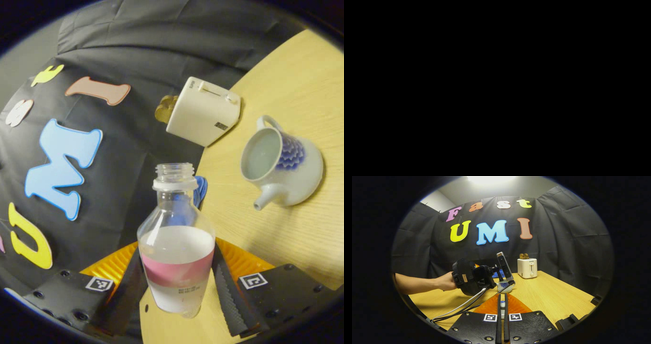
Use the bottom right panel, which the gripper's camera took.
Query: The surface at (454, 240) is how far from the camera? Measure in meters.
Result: Approx. 0.739 meters
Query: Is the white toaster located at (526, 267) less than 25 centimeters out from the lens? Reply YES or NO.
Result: NO
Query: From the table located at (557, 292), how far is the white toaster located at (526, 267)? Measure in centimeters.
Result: Approx. 31.3 centimeters
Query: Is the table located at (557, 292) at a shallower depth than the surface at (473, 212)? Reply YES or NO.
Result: YES
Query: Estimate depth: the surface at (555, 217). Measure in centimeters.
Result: Approx. 55.7 centimeters
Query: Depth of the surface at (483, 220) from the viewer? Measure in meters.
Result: Approx. 0.760 meters
